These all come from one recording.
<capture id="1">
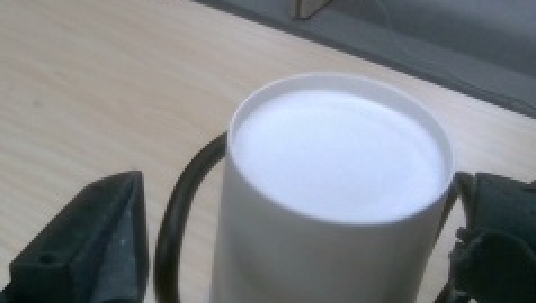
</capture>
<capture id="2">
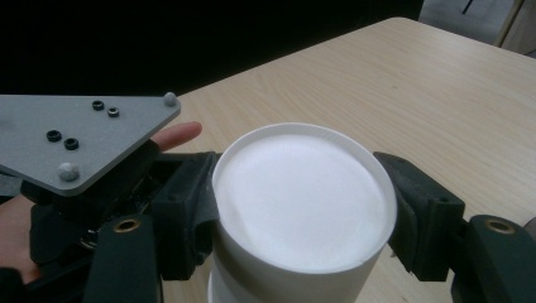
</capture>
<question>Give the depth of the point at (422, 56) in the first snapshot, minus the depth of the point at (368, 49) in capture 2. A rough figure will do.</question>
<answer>109 cm</answer>
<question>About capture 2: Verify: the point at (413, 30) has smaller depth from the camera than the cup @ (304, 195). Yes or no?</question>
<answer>No</answer>
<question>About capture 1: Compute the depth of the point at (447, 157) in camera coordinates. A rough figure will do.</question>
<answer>13 cm</answer>
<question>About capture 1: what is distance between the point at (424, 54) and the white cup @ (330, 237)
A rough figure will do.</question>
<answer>157 cm</answer>
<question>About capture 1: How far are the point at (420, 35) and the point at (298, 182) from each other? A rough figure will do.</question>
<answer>167 cm</answer>
